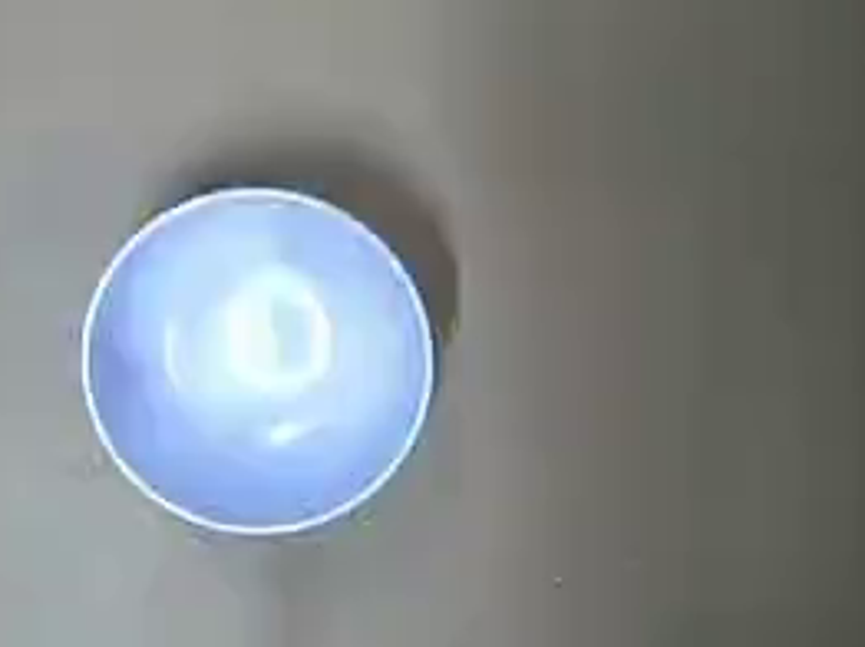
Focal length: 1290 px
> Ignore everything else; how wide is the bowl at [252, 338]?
I'd estimate 13.9 centimeters.
